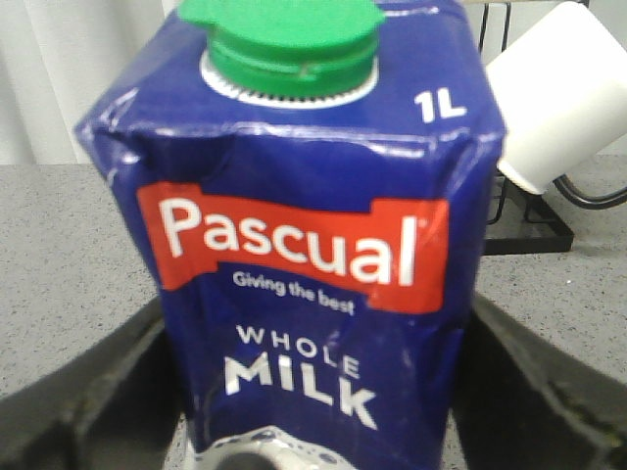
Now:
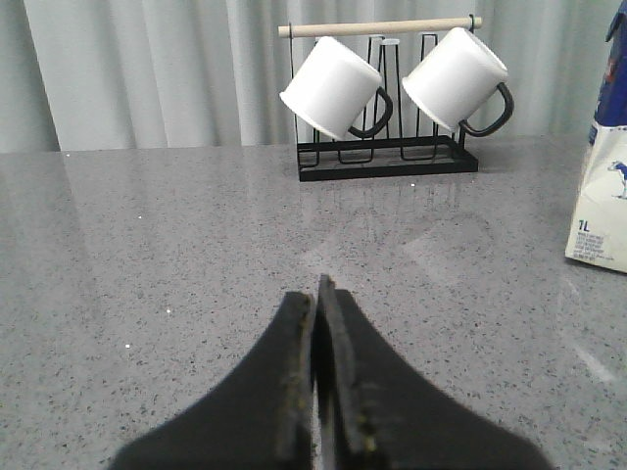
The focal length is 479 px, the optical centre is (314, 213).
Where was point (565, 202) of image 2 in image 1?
out of view
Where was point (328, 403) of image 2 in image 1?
on the gripper
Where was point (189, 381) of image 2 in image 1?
out of view
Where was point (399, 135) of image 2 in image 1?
hidden
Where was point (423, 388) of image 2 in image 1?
on the gripper
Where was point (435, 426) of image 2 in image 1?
on the gripper
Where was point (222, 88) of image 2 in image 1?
hidden
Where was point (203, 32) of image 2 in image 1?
out of view
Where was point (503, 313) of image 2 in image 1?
out of view
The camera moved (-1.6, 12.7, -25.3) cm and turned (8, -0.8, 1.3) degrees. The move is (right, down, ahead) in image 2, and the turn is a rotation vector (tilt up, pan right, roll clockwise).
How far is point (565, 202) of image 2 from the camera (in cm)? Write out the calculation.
In image 1: out of view, so can't triangulate
Depth ≈ 50.4 cm
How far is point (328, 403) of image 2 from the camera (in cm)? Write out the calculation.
In image 1: it moves with the camera, so can't triangulate
Depth ≈ 9.3 cm
